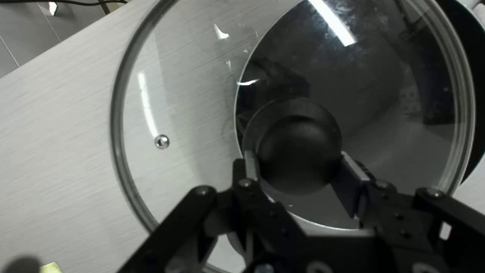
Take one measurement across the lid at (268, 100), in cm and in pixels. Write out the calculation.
Physical size ~ 25.5 cm
Edges: (110, 121), (470, 74)
Apparent size = sqrt((470 - 110)**2 + (121 - 74)**2) = 363 px
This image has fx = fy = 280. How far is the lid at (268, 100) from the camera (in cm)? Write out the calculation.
Distance from the camera = focal length * physical size / apparent size = 280 * 25.5 / 363 = 19.7 cm
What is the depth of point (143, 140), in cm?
41.2
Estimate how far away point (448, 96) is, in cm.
19.9
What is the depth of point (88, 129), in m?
0.413
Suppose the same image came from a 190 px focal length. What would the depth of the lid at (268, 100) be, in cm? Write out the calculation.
Distance from the camera = focal length * physical size / apparent size = 190 * 25.5 / 363 = 13.3 cm
